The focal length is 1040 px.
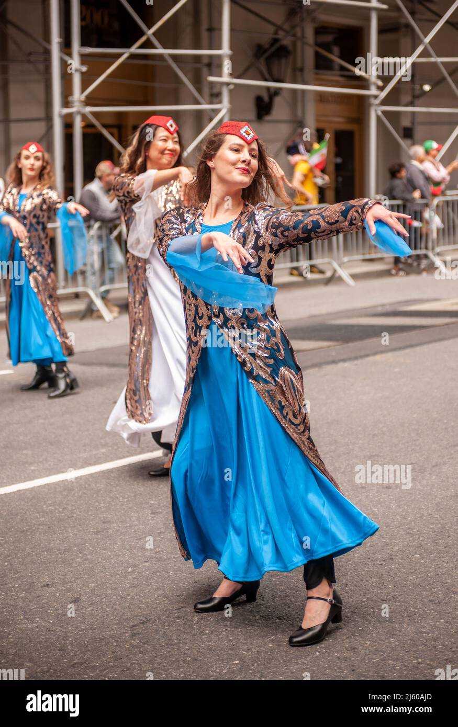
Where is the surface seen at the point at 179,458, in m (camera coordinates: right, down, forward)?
(-0.18, 0.35, 3.86)

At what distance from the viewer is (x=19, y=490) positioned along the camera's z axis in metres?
5.66

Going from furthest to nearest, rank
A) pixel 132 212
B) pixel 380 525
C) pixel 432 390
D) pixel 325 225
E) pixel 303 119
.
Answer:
pixel 303 119, pixel 432 390, pixel 132 212, pixel 380 525, pixel 325 225

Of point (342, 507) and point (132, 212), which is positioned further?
point (132, 212)

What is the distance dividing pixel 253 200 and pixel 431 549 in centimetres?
170

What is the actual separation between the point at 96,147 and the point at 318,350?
31.5 ft

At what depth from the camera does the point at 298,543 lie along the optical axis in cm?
360

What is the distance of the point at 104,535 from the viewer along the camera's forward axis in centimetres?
484

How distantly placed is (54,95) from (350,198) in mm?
10300

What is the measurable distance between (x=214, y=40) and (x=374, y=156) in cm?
357

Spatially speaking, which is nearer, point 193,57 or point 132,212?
point 132,212

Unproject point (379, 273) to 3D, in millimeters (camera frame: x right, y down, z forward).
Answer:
(2472, -1477, 17188)

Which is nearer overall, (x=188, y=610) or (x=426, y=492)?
(x=188, y=610)

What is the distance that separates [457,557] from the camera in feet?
14.3

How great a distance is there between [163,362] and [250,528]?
2.28 m

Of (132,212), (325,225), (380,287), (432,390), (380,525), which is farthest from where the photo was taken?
(380,287)

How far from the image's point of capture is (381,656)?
343cm

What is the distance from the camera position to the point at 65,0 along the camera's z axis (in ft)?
55.1

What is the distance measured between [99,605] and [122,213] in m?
2.66

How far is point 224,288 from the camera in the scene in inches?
140

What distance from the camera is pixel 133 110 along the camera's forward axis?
543 inches

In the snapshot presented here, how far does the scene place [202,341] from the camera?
3.77 m

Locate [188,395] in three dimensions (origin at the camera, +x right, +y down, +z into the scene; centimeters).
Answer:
(-15, 12, 386)
